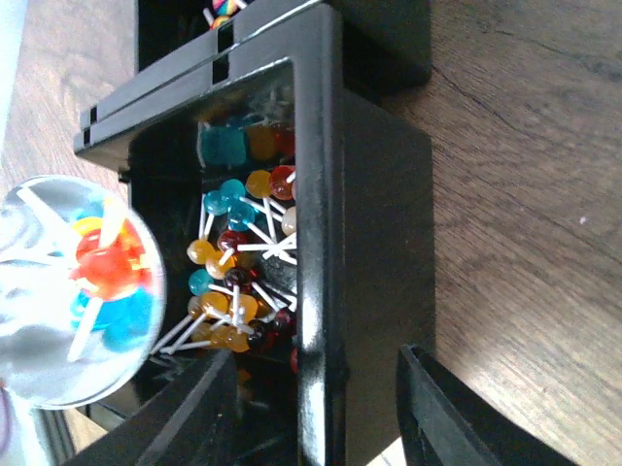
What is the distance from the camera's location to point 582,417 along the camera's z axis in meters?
0.112

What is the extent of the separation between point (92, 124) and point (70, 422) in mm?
368

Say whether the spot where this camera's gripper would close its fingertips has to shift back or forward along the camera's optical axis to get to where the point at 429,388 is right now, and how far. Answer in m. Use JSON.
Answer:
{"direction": "back", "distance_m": 0.024}

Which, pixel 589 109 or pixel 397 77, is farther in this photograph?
pixel 397 77

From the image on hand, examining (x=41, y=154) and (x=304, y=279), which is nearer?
(x=304, y=279)

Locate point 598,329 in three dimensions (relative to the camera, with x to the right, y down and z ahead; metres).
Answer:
(0.085, 0.028, 0.110)

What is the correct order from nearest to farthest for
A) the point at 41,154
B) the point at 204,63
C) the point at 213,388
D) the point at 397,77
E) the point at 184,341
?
the point at 213,388, the point at 204,63, the point at 397,77, the point at 184,341, the point at 41,154

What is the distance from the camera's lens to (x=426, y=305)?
0.130 meters

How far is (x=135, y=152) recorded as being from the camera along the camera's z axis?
0.524ft

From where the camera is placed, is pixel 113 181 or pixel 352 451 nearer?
pixel 352 451

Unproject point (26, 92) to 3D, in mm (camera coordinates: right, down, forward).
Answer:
(-394, -196, 523)

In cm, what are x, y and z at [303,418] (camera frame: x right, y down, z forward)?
(-0.1, 3.9, 8.0)

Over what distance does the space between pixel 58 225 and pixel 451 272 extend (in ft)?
0.437

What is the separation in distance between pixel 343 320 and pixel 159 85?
0.094 metres

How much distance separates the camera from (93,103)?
0.363 metres

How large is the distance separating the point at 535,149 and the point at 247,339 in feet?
0.479

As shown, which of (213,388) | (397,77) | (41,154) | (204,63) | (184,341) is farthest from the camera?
(41,154)

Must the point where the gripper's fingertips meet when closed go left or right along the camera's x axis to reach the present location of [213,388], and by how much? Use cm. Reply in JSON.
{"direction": "left", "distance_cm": 2.1}

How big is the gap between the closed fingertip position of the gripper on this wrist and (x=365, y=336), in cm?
1.5

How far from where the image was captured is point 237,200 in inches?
7.83

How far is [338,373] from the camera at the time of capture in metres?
0.077

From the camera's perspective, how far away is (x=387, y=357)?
0.106m

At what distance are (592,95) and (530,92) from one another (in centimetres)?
1.7

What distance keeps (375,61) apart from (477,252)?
7.4 centimetres

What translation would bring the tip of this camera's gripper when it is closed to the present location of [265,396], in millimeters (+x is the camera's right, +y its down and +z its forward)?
(-19, 32, 57)

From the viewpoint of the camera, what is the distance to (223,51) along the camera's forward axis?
100mm

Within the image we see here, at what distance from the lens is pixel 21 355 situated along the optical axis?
10.7 centimetres
